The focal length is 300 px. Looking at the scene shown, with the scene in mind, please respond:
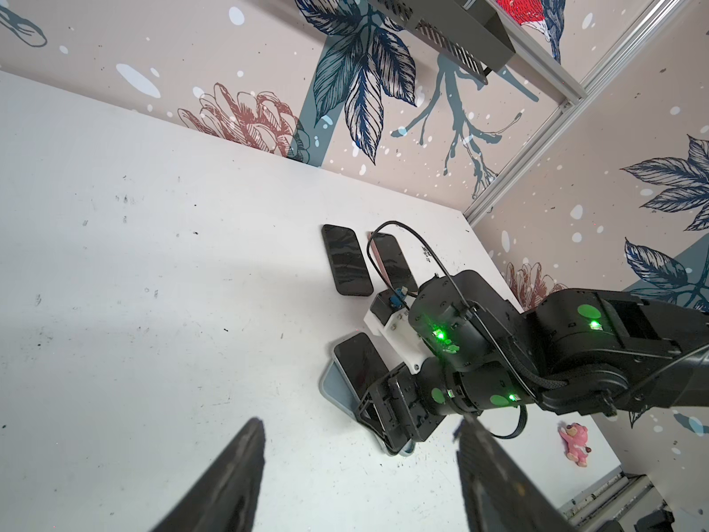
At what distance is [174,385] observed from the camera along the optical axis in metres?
0.319

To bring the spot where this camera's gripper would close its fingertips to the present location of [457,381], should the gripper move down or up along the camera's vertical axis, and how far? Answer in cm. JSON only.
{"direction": "down", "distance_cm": 5.4}

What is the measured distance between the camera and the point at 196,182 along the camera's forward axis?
505 millimetres

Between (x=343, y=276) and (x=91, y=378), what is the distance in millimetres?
342

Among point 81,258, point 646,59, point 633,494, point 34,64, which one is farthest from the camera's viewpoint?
point 646,59

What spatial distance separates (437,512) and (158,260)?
0.458 m

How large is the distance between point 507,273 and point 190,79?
35.85 inches

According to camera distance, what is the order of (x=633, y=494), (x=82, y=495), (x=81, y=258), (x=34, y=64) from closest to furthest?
(x=82, y=495) < (x=81, y=258) < (x=34, y=64) < (x=633, y=494)

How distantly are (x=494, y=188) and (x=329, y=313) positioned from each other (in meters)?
0.744

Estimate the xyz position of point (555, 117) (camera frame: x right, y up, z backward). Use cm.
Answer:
(55.0, 38.1, -79.8)

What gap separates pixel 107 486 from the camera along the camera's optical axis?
0.836 feet

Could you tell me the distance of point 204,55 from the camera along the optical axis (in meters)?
0.515

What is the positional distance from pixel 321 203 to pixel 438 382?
44.1 cm

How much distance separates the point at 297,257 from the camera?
20.22 inches

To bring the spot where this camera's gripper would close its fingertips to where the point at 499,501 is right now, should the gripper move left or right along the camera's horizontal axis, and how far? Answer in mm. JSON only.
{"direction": "right", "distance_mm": 32}

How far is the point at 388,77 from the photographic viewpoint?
0.634 meters

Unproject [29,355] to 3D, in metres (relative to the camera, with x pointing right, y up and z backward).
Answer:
(-0.296, -0.076, -0.280)

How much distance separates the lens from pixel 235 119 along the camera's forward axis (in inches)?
23.78

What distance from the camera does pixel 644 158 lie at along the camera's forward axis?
0.639 meters

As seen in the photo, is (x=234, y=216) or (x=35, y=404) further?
(x=234, y=216)

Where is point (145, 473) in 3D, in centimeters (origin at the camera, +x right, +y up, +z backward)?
(-18.4, -17.0, -27.0)

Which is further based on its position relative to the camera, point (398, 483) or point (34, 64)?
point (34, 64)

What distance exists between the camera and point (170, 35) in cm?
48.4

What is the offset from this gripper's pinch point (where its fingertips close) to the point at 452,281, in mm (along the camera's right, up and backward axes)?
(81, 37, -154)

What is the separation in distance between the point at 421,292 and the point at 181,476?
270 millimetres

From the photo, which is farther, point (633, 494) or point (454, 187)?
point (454, 187)

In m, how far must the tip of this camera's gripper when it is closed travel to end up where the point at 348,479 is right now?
0.307
